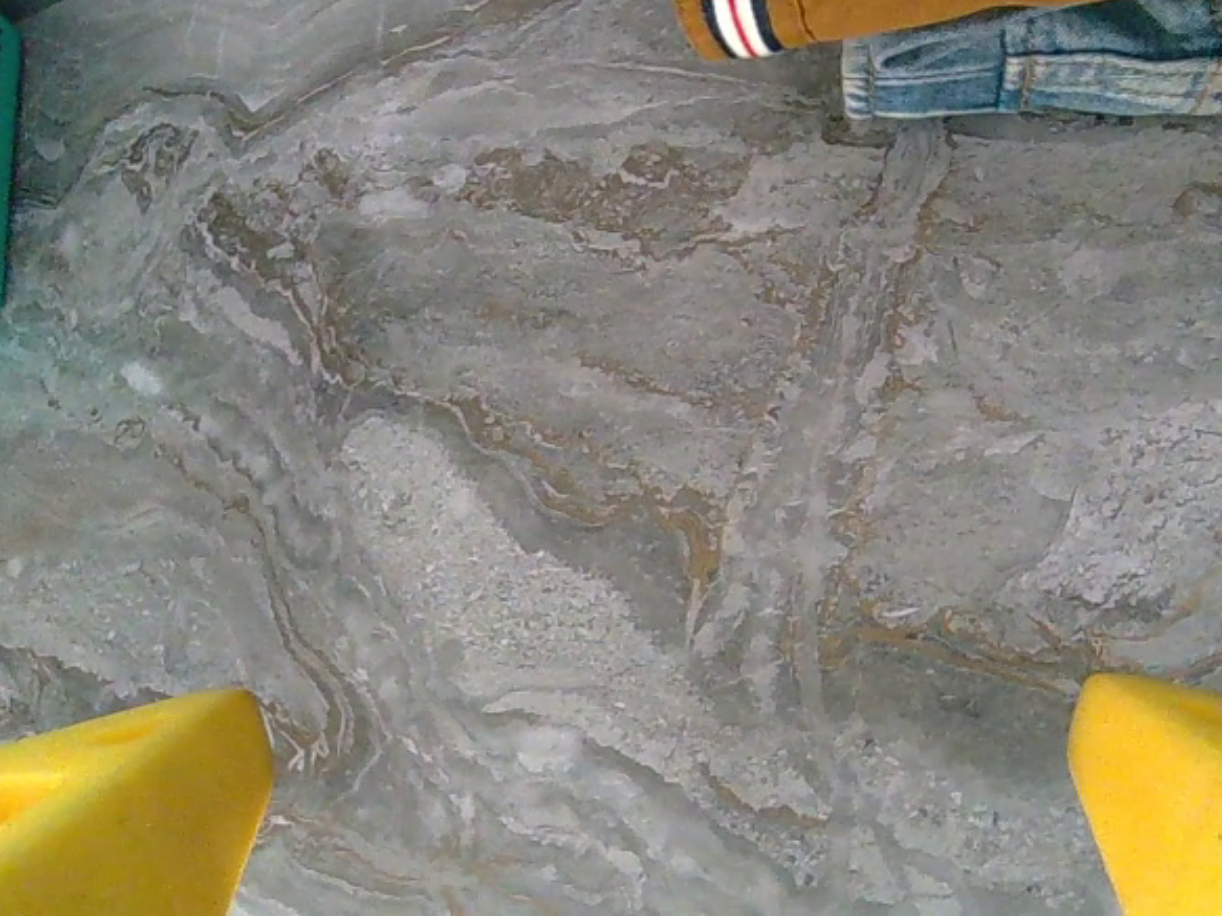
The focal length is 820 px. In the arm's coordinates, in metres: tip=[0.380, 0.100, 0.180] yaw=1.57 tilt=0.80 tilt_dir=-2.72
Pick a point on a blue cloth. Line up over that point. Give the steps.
Blue cloth: pixel (1168, 51)
Going straight down, the gripper lands at: (885, 673)
Error right in the image ≈ 0.093 m
Error up in the image ≈ 0.157 m
Image right, in the arm's axes = (cos(yaw), sin(yaw)) = (cos(1.57), sin(1.57)) = (0.001, 1.000)
Image up, in the arm's axes = (-sin(yaw), cos(yaw)) = (-1.000, 0.001)
Move = error right * image right + error up * image up = 0.093 * (0.001, 1.000) + 0.157 * (-1.000, 0.001) = (-0.157, 0.093) m
Target = tip + move = (0.380, 0.100) + (-0.157, 0.093) = (0.223, 0.193) m
Distance to move = sqrt((-0.157)^2 + 0.093^2) = 0.182 m
Lined up before the move (within 0.02 m)? 0.182 >= 0.02, so no
